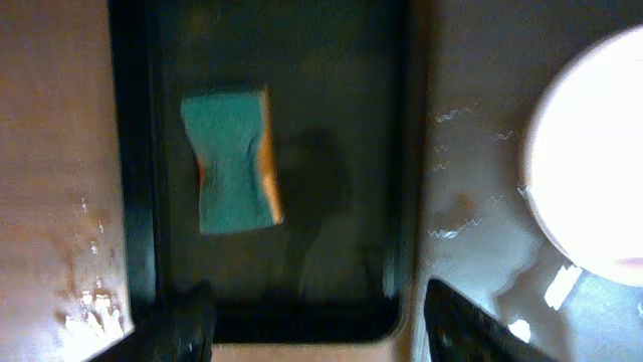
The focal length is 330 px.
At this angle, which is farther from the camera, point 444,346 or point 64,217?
point 64,217

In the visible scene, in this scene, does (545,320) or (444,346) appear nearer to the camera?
(444,346)

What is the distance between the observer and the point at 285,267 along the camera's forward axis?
0.864 ft

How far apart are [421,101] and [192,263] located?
22.2cm

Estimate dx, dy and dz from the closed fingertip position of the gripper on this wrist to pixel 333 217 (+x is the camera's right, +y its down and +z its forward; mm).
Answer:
(9, -5, 164)

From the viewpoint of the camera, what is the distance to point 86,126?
0.815 feet

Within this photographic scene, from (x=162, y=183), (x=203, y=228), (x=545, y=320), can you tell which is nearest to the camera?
(x=203, y=228)

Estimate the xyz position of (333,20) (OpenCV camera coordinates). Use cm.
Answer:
(0.7, -12.0, 24.3)

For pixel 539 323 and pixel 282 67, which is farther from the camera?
pixel 539 323

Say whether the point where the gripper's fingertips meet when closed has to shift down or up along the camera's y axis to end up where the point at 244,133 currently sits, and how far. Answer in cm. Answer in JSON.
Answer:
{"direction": "up", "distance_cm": 6.7}

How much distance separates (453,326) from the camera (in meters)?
0.075

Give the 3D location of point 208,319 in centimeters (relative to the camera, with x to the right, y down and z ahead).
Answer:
(-3.3, 4.0, 9.4)

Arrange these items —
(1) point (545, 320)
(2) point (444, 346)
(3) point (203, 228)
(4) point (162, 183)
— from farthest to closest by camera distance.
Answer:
1. (1) point (545, 320)
2. (4) point (162, 183)
3. (3) point (203, 228)
4. (2) point (444, 346)

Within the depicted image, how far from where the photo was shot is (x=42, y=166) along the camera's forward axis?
0.822 feet

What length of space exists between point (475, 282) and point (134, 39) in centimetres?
32.0

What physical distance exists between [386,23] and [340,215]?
150 mm

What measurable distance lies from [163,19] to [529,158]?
30.1cm

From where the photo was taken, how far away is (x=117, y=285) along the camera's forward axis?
26.2cm

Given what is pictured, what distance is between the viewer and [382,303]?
0.267 meters

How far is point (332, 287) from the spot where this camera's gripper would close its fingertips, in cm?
17.9

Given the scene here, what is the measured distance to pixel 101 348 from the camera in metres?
0.268

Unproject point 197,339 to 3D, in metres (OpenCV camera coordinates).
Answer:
(-0.033, 0.041, 0.085)

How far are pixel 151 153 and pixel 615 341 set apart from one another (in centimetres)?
41.2

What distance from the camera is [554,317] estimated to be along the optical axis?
273mm

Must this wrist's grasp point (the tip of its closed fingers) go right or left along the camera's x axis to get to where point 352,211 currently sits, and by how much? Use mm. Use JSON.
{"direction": "right", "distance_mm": 24}

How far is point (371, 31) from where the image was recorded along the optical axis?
244 millimetres

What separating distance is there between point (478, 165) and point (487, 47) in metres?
0.090
